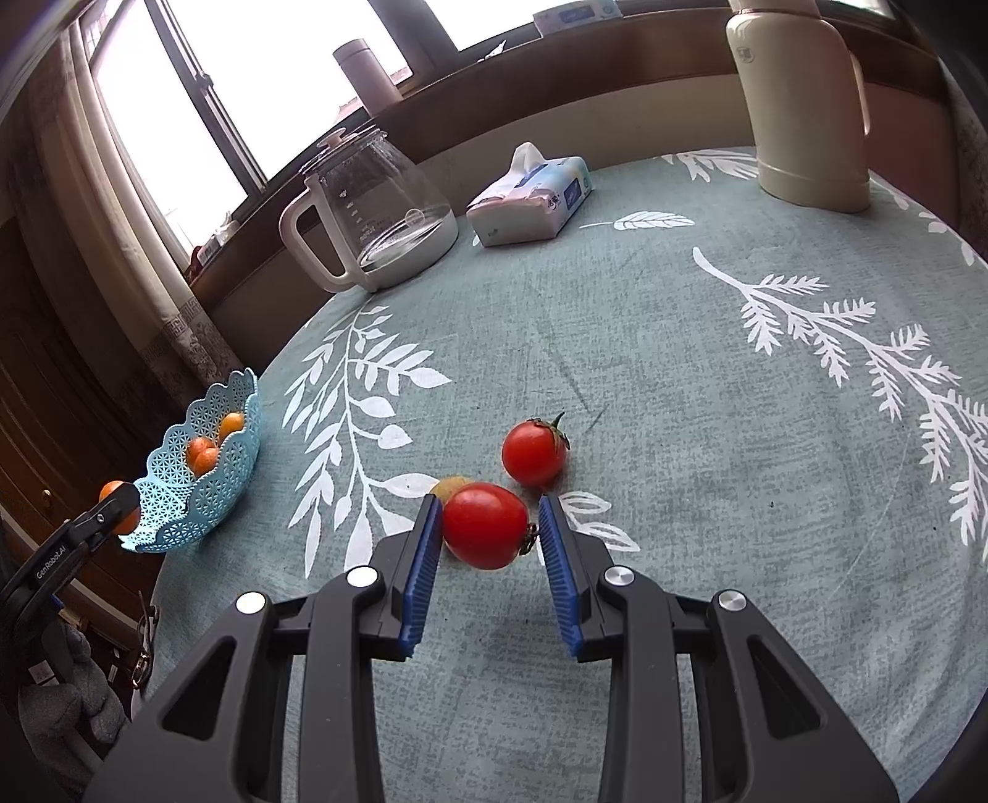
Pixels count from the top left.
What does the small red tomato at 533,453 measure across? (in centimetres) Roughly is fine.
3 centimetres
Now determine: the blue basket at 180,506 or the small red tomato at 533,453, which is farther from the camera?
the blue basket
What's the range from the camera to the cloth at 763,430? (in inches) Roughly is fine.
5 inches
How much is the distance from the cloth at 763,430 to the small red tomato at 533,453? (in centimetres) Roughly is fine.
10 centimetres
